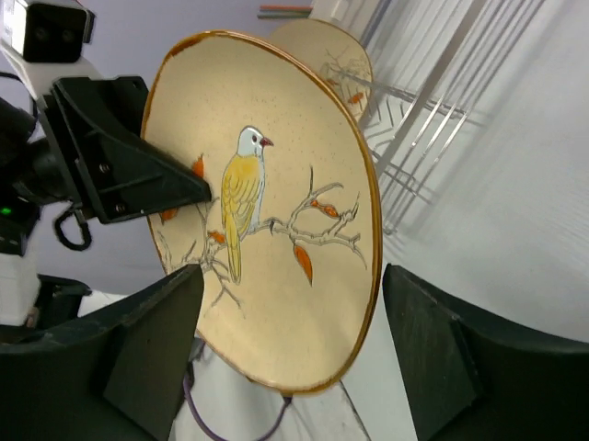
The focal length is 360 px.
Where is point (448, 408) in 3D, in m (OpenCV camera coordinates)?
(0.037, 0.044, 0.083)

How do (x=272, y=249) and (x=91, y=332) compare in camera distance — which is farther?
(x=272, y=249)

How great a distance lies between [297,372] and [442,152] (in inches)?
14.36

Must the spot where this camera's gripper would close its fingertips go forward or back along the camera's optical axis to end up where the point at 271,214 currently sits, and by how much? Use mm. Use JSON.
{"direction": "forward", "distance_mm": 48}

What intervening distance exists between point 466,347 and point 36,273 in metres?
0.491

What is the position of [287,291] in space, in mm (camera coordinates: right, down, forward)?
(-2, 40, 200)

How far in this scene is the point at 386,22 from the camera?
65.2 cm

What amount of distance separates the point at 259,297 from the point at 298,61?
13.2 cm

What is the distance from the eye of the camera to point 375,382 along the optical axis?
0.445m

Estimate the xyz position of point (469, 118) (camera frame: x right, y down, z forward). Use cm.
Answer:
(21.9, -12.3, 44.1)

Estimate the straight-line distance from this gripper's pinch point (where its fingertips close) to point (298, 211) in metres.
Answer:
0.041

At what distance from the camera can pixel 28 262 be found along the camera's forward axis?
379mm

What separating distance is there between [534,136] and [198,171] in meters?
0.338

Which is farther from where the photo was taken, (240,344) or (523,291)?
(523,291)

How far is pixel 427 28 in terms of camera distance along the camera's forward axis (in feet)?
1.816

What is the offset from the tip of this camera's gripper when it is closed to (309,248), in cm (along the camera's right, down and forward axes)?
(0.9, -0.6, 3.2)

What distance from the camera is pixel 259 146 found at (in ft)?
0.625

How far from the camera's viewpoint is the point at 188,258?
25.7 centimetres

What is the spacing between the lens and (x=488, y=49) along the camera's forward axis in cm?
44.5

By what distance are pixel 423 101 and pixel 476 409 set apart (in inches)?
13.73

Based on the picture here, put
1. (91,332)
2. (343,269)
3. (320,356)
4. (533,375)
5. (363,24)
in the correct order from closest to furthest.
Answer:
1. (533,375)
2. (91,332)
3. (343,269)
4. (320,356)
5. (363,24)

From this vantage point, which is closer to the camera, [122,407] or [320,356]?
[122,407]

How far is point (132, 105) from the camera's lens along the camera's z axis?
267 mm

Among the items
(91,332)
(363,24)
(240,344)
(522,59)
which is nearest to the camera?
(91,332)

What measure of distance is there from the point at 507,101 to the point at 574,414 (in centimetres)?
43.7

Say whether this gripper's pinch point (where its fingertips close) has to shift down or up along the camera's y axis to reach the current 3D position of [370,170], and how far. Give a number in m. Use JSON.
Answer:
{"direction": "up", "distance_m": 0.040}

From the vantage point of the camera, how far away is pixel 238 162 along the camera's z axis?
208 millimetres
